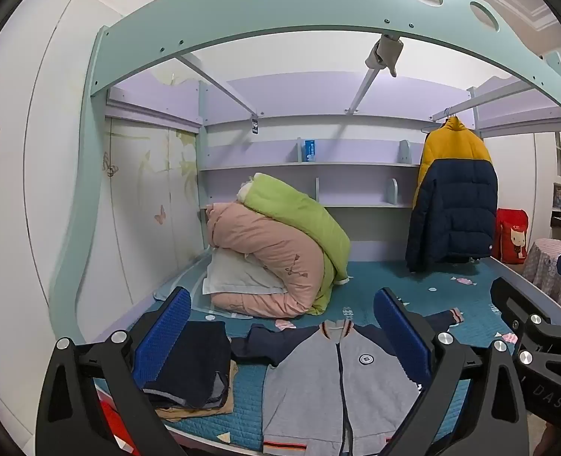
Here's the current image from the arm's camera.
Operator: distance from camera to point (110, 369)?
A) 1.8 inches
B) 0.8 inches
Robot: A
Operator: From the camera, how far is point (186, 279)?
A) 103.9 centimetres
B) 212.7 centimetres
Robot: A
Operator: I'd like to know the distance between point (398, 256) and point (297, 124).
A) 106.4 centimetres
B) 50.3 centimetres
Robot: A
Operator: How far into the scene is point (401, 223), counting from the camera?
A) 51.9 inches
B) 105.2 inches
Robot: A
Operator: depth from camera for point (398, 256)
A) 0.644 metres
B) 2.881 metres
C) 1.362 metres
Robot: C
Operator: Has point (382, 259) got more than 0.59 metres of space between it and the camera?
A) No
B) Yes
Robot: B
